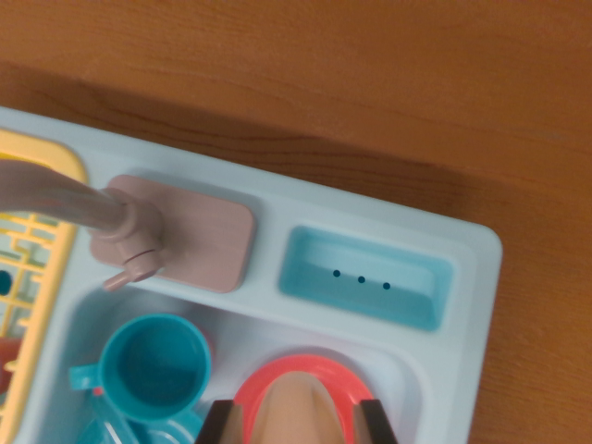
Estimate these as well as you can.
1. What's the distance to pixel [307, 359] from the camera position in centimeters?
36.1
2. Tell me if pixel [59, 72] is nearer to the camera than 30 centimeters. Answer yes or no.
No
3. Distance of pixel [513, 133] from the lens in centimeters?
42.0
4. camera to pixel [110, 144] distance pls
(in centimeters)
32.7
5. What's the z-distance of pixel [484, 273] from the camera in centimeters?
31.1
